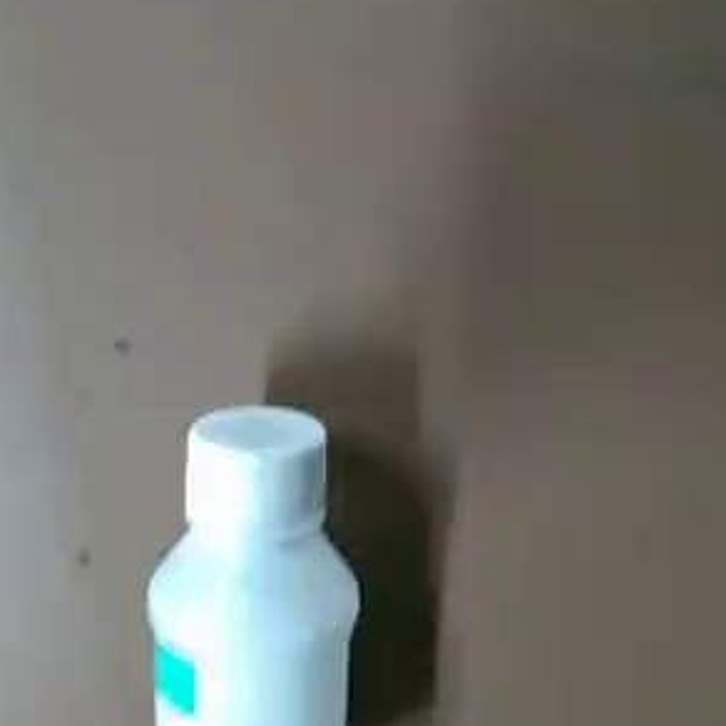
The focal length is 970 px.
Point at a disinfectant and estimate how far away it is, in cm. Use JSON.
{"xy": [254, 704], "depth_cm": 20.0}
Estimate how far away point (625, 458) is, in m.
0.211
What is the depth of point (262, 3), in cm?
18.8
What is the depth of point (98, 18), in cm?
19.3
